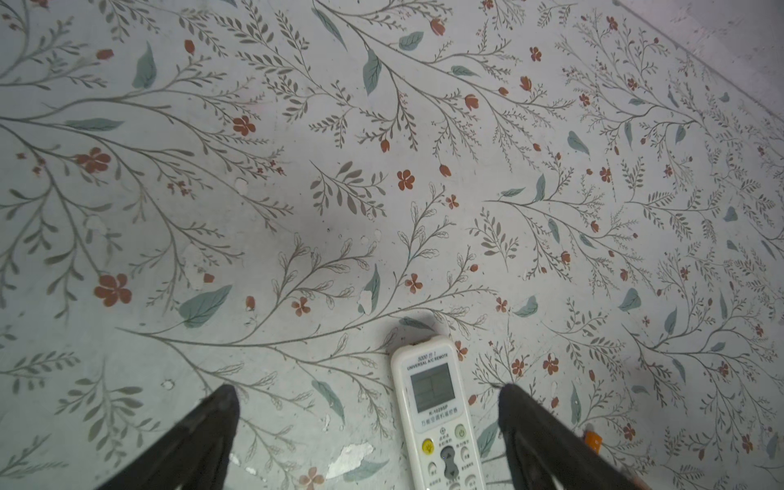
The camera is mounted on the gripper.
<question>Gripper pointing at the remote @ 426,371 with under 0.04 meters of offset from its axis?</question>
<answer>no</answer>
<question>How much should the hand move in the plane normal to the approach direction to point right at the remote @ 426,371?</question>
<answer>right by 0.040 meters, then down by 0.070 meters</answer>
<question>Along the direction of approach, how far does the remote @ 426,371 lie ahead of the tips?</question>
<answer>0.068 meters</answer>
